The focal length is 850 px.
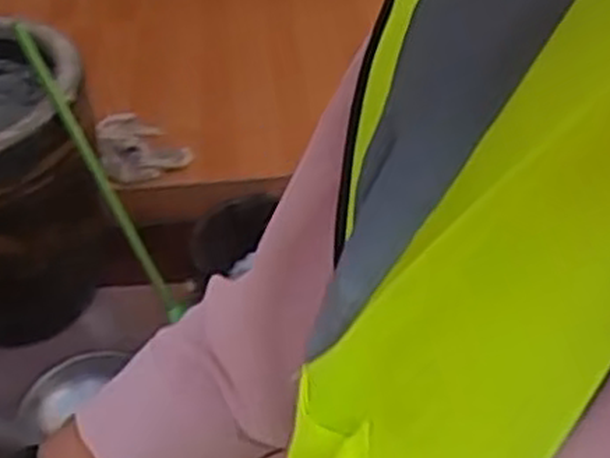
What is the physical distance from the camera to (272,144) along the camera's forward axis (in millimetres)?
2371

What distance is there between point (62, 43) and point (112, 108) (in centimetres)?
111.0

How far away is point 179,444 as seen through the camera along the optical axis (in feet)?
1.465

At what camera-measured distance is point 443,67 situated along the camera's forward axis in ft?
0.828

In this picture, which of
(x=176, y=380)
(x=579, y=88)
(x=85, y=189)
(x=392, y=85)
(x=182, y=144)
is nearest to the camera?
(x=579, y=88)

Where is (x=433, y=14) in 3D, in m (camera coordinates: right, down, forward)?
(0.037, -0.062, 0.246)

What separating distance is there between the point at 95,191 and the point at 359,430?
4.736 feet

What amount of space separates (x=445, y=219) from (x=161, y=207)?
74.02 inches

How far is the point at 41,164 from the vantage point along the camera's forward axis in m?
1.467

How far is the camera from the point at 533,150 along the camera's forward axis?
0.214 metres

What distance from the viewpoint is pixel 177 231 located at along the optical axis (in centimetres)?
210.8

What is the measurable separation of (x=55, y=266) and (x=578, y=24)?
164.6 cm

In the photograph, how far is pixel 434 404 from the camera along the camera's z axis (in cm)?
25.3

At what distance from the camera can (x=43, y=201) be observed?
153.6 cm

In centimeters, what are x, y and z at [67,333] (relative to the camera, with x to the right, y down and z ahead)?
(-53.7, 23.4, 193.0)

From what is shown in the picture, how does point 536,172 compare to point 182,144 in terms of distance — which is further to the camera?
point 182,144

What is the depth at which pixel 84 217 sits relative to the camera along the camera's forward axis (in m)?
1.709

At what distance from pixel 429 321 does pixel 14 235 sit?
4.670ft

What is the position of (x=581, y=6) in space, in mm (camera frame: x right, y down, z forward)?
(65, -53, 204)

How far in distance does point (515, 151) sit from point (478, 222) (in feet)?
0.072

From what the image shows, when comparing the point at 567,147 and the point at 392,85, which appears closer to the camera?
the point at 567,147

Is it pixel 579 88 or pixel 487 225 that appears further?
pixel 487 225

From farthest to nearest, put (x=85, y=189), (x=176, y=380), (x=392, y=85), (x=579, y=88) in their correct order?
(x=85, y=189) → (x=176, y=380) → (x=392, y=85) → (x=579, y=88)
